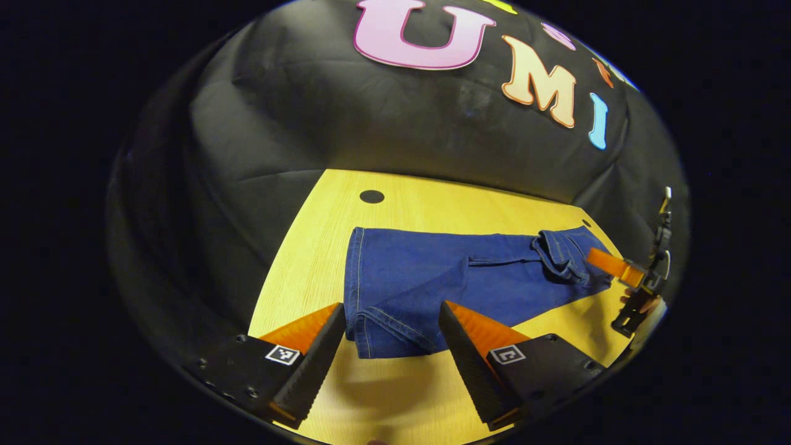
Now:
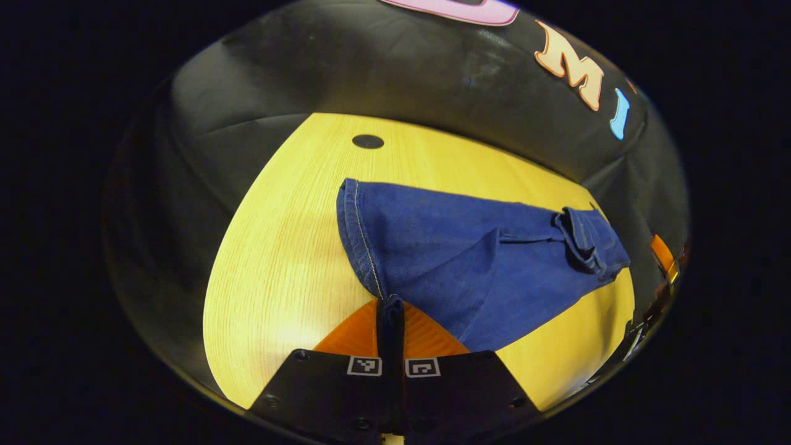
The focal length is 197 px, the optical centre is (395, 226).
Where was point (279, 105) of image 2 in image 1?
[297, 161]
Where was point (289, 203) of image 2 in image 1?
[317, 246]
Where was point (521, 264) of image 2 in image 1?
[494, 283]
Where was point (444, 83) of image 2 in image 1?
[428, 138]
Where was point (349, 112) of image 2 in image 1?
[355, 168]
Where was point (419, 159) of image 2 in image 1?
[413, 208]
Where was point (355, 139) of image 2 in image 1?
[361, 195]
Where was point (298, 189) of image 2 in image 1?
[322, 236]
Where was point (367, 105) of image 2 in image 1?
[369, 162]
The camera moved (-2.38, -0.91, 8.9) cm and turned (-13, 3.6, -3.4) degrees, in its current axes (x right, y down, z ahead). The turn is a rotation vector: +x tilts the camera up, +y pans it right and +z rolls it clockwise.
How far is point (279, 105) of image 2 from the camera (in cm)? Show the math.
Match in image 1: (297, 161)
Lens distortion: too large to triangulate
Depth by eye ≈ 29.6 cm
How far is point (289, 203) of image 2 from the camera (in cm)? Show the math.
Match in image 1: (317, 246)
Lens distortion: too large to triangulate
Depth by eye ≈ 19.5 cm
